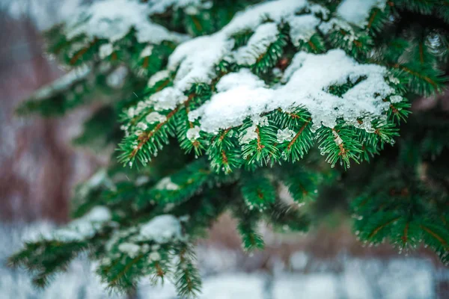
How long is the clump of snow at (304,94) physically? 20.0 cm
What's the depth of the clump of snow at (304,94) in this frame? 31.7 cm
